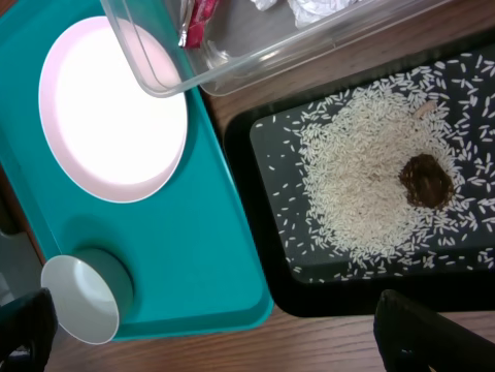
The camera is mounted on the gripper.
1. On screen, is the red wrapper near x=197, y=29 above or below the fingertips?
The red wrapper near x=197, y=29 appears above the fingertips in the 2D image.
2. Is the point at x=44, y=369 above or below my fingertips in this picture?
The point at x=44, y=369 appears below the fingertips in the picture.
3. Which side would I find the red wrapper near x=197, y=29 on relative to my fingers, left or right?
To grasp the red wrapper near x=197, y=29, the jaws have to slide left.
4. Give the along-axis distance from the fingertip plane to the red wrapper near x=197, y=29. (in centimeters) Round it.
Only counting the approach direction, the red wrapper near x=197, y=29 is forward of the fingertip plane by 21 cm.
